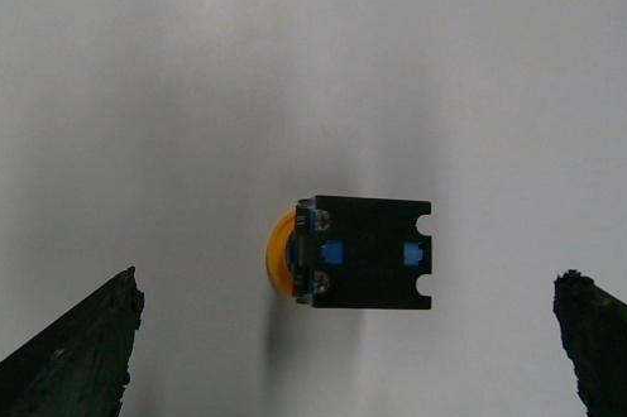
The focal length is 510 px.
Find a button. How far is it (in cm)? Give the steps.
Position in the image: (367, 252)
Edge pixels: (347, 309), (350, 197)
Apparent span = √((350 - 347)² + (309 - 197)²) = 112 px
Real span ≈ 2.9 cm
Depth = focal length · real span / apparent span = 510 · 2.9 / 112 = 13.2 cm
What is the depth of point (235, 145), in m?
0.208
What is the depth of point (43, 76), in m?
0.198
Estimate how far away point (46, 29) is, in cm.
20.1
